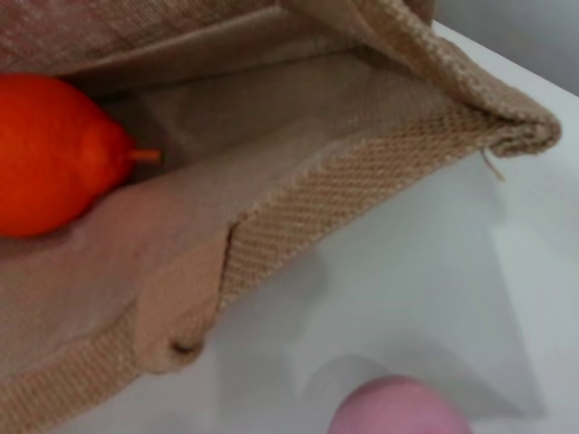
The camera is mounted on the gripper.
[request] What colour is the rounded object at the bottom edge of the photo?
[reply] Pink
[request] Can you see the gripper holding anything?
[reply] No, neither the gripper nor anything held in it can be clearly seen.
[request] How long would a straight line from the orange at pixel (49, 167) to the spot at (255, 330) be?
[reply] ~0.117 metres.
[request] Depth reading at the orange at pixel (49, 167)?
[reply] ~0.243 metres.
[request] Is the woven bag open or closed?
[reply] The bag is open, so you can see inside it.
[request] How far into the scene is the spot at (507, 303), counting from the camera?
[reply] ~0.247 metres.
